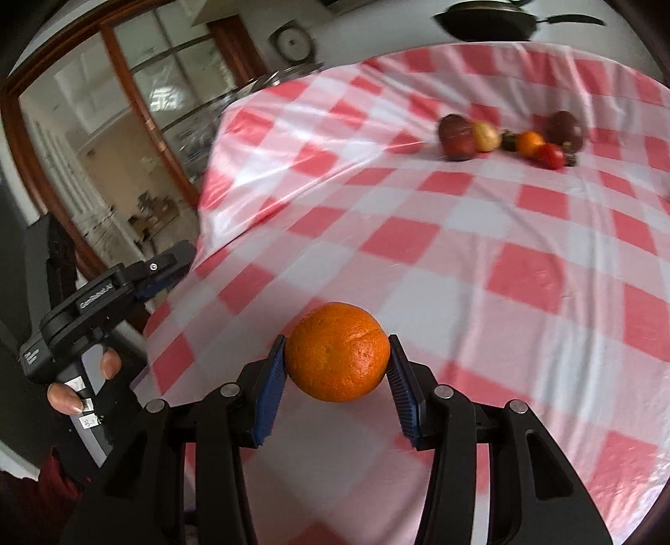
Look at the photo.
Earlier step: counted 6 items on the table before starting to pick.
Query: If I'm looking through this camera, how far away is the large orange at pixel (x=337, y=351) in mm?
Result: 99
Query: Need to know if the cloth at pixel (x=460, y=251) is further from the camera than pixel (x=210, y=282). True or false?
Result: false
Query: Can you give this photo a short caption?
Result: Gripper holding an orange over a checked tablecloth
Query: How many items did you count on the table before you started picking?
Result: I counted 6 items before starting to pick.
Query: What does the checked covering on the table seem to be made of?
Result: It seems to be made of thin plastic or a smooth, shiny fabric.
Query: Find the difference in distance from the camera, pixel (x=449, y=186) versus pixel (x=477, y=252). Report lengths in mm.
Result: 78
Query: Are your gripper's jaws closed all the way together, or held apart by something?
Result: They are held apart by the round fruit gripped between them.
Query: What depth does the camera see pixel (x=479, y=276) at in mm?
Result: 159
